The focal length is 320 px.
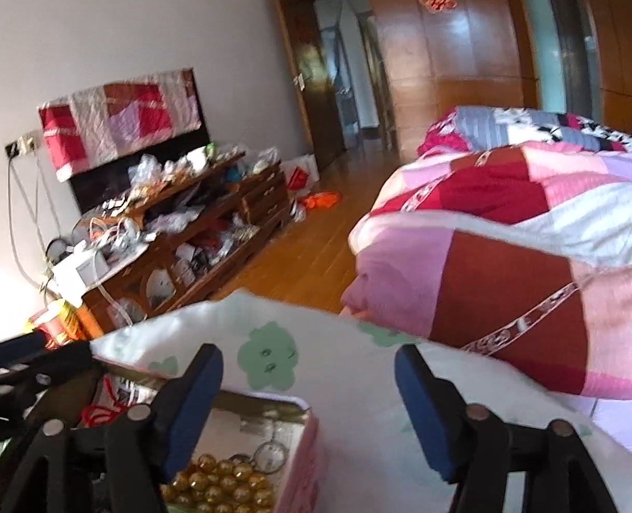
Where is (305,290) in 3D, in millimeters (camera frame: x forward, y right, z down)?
(1354, -45, 144)

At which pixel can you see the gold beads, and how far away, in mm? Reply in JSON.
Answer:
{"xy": [217, 494], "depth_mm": 120}

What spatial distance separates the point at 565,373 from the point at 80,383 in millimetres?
431

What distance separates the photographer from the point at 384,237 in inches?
17.09

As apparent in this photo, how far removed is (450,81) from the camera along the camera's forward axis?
7.119 feet

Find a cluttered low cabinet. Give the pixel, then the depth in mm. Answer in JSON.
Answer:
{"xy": [192, 236], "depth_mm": 1311}

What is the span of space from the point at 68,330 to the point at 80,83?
114.6 centimetres

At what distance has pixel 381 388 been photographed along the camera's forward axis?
0.569 ft

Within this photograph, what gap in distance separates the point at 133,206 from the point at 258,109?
4.988 ft

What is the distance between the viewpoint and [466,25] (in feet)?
6.004

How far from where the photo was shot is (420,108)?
2.426 m

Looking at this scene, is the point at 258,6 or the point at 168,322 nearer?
the point at 168,322

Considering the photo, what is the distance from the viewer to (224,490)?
0.125 m

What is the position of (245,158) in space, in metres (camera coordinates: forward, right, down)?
(1.684, -0.391, -0.551)

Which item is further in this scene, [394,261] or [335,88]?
[335,88]

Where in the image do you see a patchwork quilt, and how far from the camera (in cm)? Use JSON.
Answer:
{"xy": [548, 251], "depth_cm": 31.1}

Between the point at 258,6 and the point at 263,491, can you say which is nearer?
the point at 263,491

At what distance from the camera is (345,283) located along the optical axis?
134.1 centimetres

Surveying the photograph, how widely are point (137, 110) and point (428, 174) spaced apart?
1.334 meters

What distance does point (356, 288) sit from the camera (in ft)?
1.370
